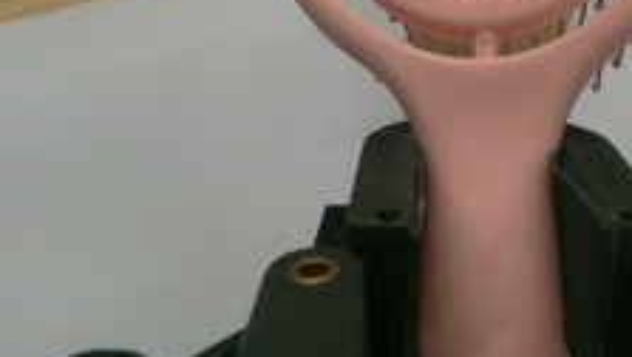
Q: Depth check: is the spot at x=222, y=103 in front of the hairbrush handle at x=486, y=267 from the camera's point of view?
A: No.
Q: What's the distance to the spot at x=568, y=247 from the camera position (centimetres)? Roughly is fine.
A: 8 cm.
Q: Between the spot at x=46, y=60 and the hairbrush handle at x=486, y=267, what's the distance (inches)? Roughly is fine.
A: 13 in.
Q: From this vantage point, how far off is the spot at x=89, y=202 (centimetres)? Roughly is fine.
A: 28 cm.
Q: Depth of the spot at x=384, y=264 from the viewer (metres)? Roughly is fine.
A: 0.07 m.
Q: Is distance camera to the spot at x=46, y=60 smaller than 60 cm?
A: Yes.
